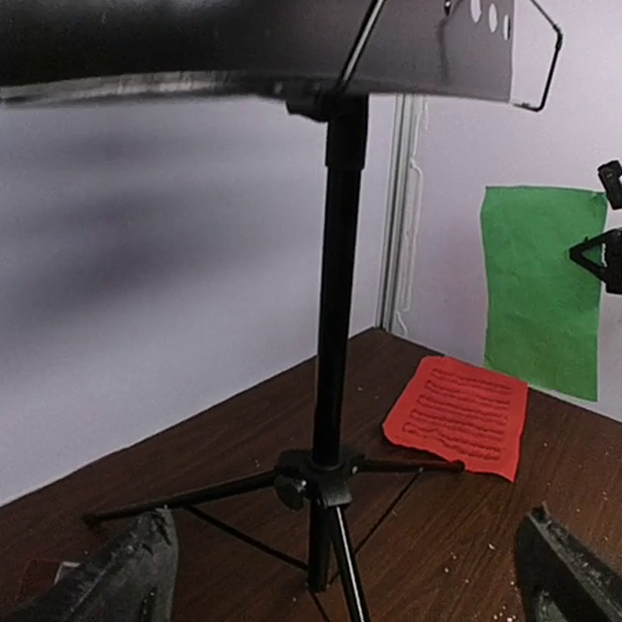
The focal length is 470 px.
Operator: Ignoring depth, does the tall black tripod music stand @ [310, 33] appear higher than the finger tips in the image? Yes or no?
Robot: Yes.
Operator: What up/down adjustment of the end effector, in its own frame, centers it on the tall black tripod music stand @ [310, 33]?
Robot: 11.0 centimetres up.
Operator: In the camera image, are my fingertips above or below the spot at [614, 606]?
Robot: Above.
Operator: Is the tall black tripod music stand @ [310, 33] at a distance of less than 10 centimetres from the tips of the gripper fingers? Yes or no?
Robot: No.
